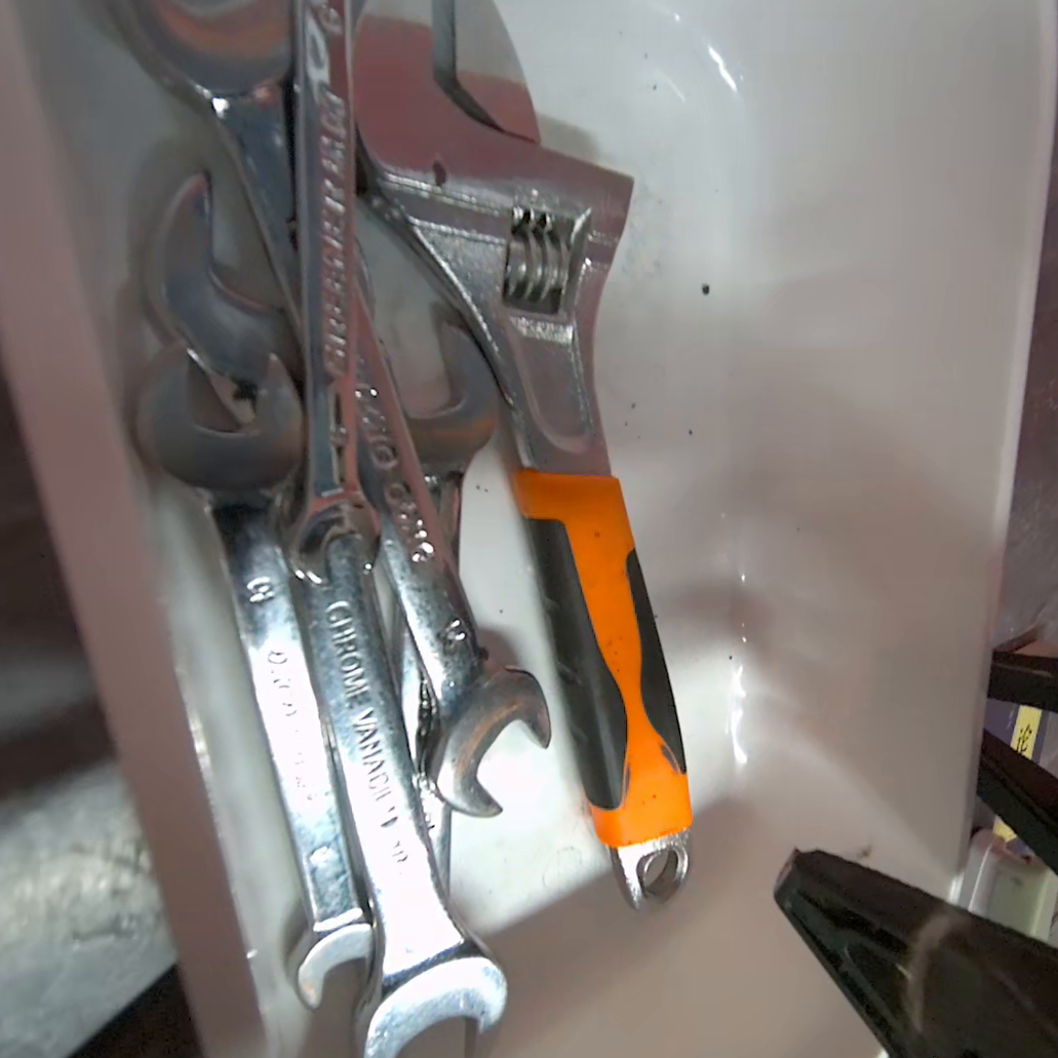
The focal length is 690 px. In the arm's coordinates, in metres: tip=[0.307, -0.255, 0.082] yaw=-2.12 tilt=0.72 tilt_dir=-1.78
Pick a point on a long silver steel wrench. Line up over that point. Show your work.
Long silver steel wrench: pixel (437, 977)
Where the gripper would land: (420, 790)
Gap right in the image ≈ 0.000 m
Gap up in the image ≈ -0.039 m
Image right, in the arm's axes = (cos(yaw), sin(yaw)) = (cos(-2.12), sin(-2.12)) = (-0.522, -0.853)
Image up, in the arm's axes = (-sin(yaw), cos(yaw)) = (0.853, -0.522)
Move = gap right × image right + gap up × image up = 0.000 × (-0.522, -0.853) + (-0.039) × (0.853, -0.522) = (-0.033, 0.020) m
Goal = tip + move = (0.307, -0.255) + (-0.033, 0.020) = (0.274, -0.235) m
Length of the move = √((-0.033)² + 0.020²) = 0.039 m
Already lined up (within 0.02 m)? 0.039 ≥ 0.02, so no
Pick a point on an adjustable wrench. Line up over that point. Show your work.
Adjustable wrench: pixel (506, 217)
Where the gripper would land: (420, 790)
Gap right in the image ≈ 0.024 m
Gap up in the image ≈ 0.099 m
Image right, in the arm's axes = (cos(yaw), sin(yaw)) = (cos(-2.12), sin(-2.12)) = (-0.522, -0.853)
Image up, in the arm's axes = (-sin(yaw), cos(yaw)) = (0.853, -0.522)
Move = gap right × image right + gap up × image up = 0.024 × (-0.522, -0.853) + 0.099 × (0.853, -0.522) = (0.072, -0.072) m
Goal = tip + move = (0.307, -0.255) + (0.072, -0.072) = (0.379, -0.327) m
Length of the move = √(0.072² + (-0.072)²) = 0.102 m
Already lined up (within 0.02 m)? 0.102 ≥ 0.02, so no
